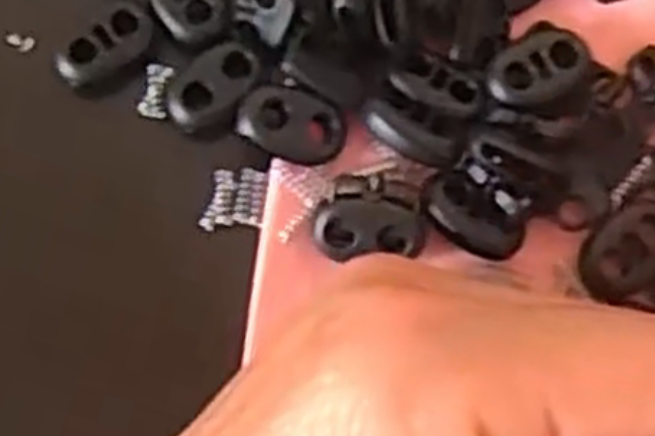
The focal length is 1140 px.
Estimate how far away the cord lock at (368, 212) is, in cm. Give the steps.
Opposite edges: (311, 225), (427, 225)
Real size ≈ 2.3 cm
Apparent size = 427 - 311 = 116 px
Distance = focal length * real size / apparent size = 1140 * 2.3 / 116 = 22.6 cm
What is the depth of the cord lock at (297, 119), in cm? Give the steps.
Opposite edges: (244, 99), (342, 148)
Real size ≈ 2.2 cm
Apparent size = sqrt((342 - 244)^2 + (148 - 99)^2) = 110 px
Distance = focal length * real size / apparent size = 1140 * 2.2 / 110 = 22.8 cm
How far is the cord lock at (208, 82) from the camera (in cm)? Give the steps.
Opposite edges: (240, 42), (182, 130)
Real size ≈ 2.1 cm
Apparent size = sqrt((240 - 182)^2 + (130 - 42)^2) = 105 px
Distance = focal length * real size / apparent size = 1140 * 2.1 / 105 = 22.8 cm
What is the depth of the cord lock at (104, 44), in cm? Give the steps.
Opposite edges: (67, 84), (147, 9)
Real size ≈ 2.2 cm
Apparent size = sqrt((147 - 67)^2 + (84 - 9)^2) = 110 px
Distance = focal length * real size / apparent size = 1140 * 2.2 / 110 = 22.8 cm
